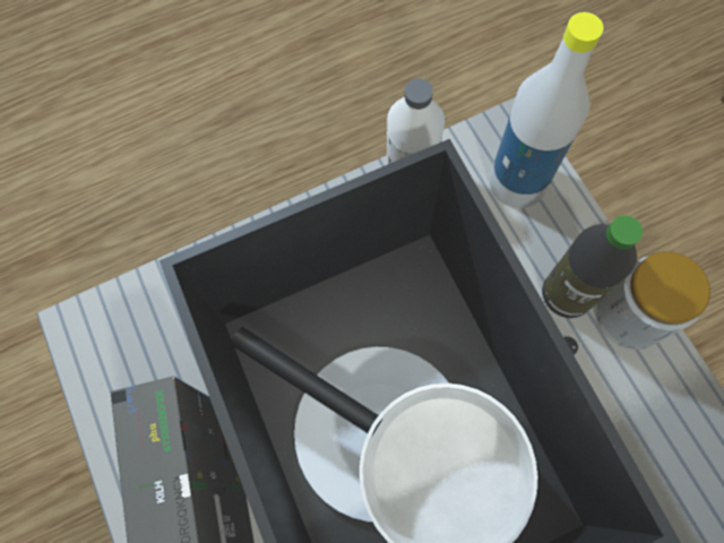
**Does the camera see the spot at <195, 194> at a greater distance than the bottle near <545, 119>?**
Yes

**Distance of the spot at <446, 45> relative to the jar near <654, 301>? [inches]**
Approximately 46.6 in

**How far from the camera would you say the jar near <654, 301> is? [inches]**
Approximately 26.6 in

**What is the true 3D distance from the spot at <586, 290> to the spot at <195, 194>? [inches]**
Approximately 43.2 in

**how far away is the spot at <446, 45> from the camera in this shot
[inches]**
Approximately 66.2 in

